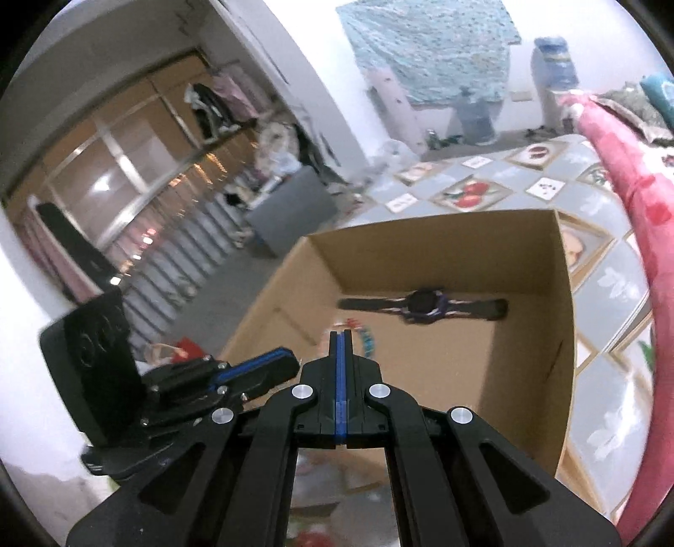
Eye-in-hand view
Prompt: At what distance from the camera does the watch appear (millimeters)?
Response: 286

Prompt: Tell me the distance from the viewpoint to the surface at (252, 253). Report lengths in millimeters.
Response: 2142

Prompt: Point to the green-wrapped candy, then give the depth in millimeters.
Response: Not visible

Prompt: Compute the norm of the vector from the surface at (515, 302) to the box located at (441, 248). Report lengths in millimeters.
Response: 104

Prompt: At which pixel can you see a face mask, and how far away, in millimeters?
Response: Not in frame

